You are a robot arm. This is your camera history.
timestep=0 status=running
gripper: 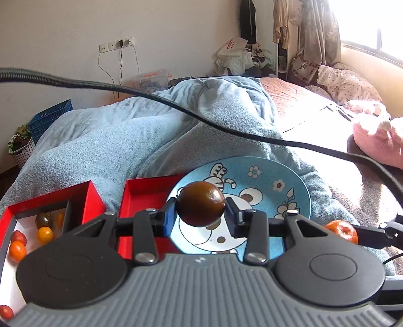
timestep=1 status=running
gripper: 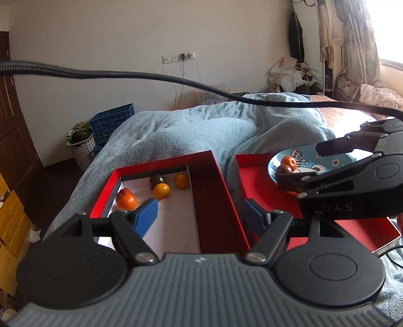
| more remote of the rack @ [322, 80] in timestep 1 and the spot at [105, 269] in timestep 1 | The rack @ [322, 80] in timestep 1 |
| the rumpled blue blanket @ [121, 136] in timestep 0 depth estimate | 40.8 cm |
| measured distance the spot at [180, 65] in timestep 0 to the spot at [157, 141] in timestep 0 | 167.3 cm |
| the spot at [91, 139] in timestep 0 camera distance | 34.2 cm |
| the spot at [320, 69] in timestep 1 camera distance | 176.1 cm |
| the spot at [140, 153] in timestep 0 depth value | 45.0 cm |
